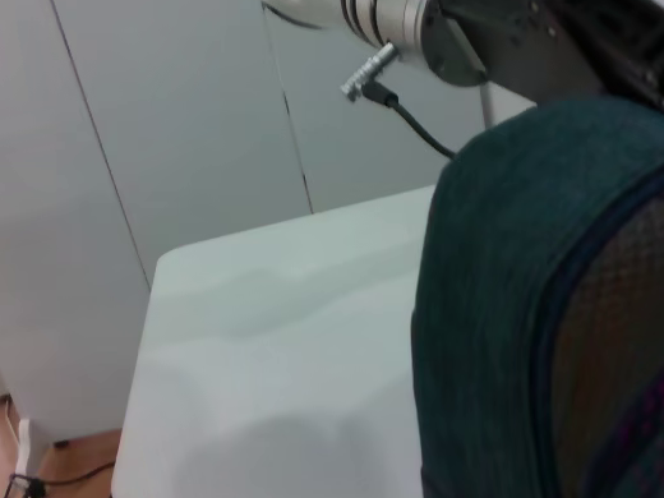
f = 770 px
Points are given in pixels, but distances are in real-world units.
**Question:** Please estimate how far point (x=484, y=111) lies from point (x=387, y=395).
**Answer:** roughly 1.12 m

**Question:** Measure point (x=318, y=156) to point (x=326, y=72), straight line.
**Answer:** roughly 0.17 m

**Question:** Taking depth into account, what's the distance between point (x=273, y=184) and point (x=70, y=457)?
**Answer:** roughly 0.90 m

